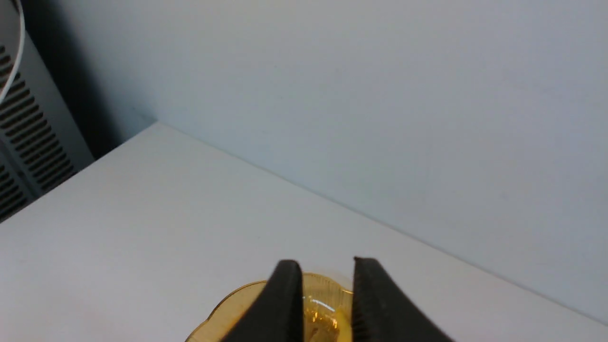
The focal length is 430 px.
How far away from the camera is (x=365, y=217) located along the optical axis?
1.993ft

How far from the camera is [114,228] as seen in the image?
1.983 ft

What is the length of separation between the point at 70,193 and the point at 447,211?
54.3 centimetres

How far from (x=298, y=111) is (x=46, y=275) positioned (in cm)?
38.2

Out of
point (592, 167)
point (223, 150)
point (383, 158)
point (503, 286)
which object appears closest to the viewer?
point (503, 286)

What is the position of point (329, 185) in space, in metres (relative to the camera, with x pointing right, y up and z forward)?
(0.037, -0.016, 0.609)

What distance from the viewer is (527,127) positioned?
0.374 metres

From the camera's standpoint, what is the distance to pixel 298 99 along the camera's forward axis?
0.520 metres

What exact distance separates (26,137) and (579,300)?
868 millimetres

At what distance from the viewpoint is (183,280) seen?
0.541 metres

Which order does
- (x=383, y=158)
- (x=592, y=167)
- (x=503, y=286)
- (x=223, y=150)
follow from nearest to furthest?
(x=503, y=286) → (x=592, y=167) → (x=383, y=158) → (x=223, y=150)

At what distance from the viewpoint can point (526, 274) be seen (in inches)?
20.06

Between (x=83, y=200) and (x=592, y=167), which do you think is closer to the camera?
(x=592, y=167)

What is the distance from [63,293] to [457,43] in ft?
1.713

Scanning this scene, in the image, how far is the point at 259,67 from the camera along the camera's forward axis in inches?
20.51

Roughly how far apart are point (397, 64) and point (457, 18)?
7.3cm

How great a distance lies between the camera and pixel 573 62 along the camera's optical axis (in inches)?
12.47

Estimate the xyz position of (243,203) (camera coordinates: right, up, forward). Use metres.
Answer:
(-0.089, -0.042, 0.634)

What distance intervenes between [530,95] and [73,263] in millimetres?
558

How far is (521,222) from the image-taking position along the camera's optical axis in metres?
0.456

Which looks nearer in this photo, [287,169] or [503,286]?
[503,286]

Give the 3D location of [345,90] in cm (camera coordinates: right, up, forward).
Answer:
(4.5, 9.1, 46.6)

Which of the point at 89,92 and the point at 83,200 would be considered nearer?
the point at 83,200
